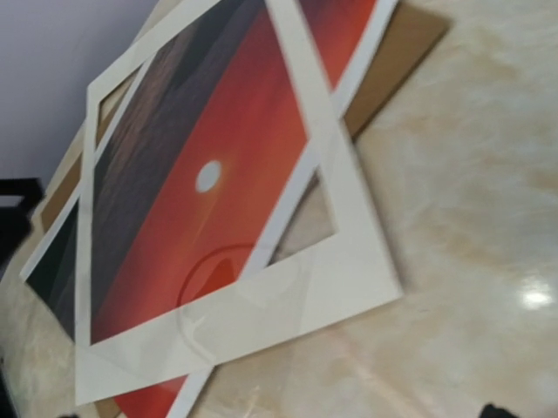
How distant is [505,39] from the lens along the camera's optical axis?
24.6cm

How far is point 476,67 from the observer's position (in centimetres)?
25.2

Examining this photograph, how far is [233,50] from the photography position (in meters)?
0.393

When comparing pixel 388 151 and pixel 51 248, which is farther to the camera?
pixel 51 248

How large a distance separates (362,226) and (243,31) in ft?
0.769

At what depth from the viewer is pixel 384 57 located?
29.1cm

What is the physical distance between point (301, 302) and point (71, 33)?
483 millimetres

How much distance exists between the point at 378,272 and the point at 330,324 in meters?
0.041

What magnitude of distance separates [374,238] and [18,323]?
44.2 centimetres

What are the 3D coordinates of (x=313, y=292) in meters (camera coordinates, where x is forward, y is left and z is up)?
(0.263, -0.023, -0.050)

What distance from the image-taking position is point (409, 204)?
0.248m

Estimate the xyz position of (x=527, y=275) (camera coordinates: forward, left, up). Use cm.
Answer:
(19.9, -12.3, -3.2)

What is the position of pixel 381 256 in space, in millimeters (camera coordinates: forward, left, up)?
(247, -60, -27)

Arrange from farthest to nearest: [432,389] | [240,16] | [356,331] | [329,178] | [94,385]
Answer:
1. [240,16]
2. [94,385]
3. [329,178]
4. [356,331]
5. [432,389]

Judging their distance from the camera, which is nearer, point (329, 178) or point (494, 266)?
point (494, 266)

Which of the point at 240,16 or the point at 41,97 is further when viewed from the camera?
the point at 41,97

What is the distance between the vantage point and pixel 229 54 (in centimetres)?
39.5

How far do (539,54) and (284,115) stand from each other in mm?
177

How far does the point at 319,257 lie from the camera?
10.59 inches

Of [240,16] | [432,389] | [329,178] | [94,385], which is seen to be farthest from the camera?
[240,16]

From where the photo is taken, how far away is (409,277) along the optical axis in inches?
9.18

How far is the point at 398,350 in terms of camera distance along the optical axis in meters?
0.223

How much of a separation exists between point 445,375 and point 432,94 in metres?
0.166
